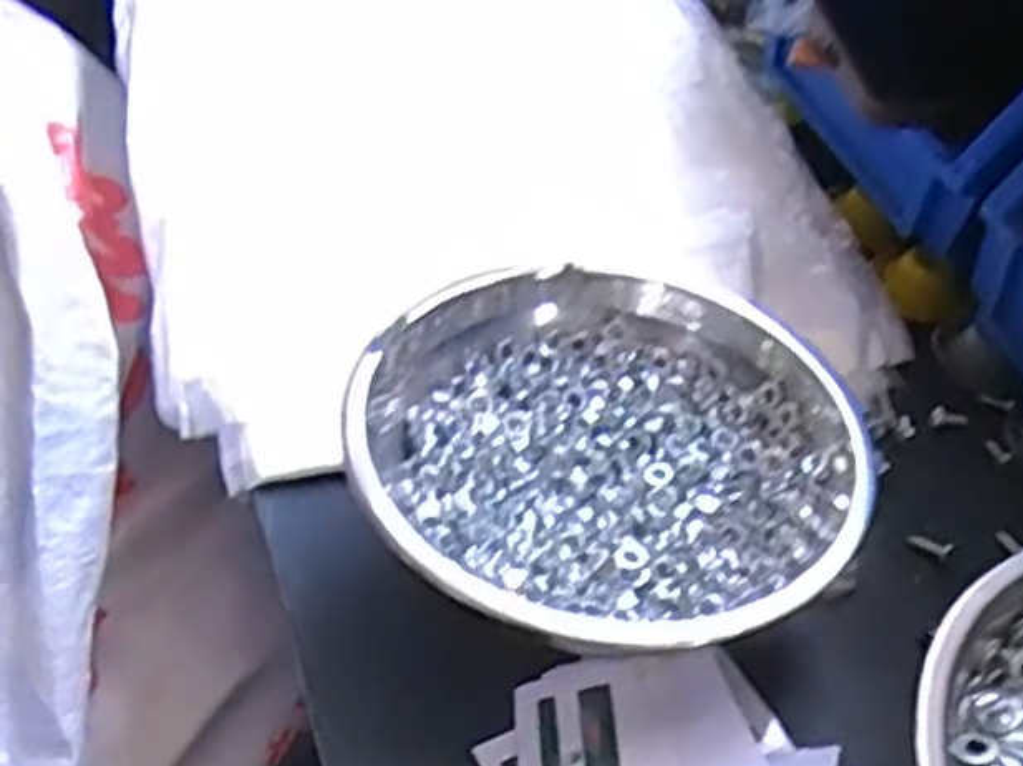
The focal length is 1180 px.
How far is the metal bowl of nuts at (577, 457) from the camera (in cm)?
39.6
